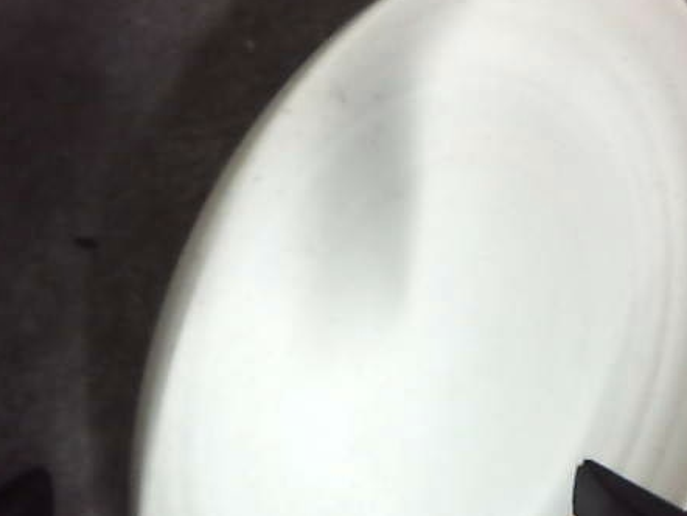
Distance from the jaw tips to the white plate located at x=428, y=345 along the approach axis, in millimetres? 60 mm
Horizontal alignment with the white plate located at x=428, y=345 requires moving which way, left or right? right
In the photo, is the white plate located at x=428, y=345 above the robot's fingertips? yes
